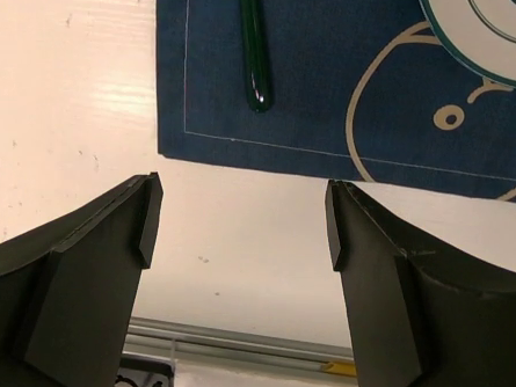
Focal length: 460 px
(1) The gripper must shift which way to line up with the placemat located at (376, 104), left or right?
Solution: In the photo, the placemat located at (376, 104) is found to the right of the gripper.
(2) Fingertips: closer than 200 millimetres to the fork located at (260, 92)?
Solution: yes
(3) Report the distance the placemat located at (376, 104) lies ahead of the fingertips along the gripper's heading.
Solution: The fingertips would draw level with the placemat located at (376, 104) after a forward move of 12.8 centimetres.
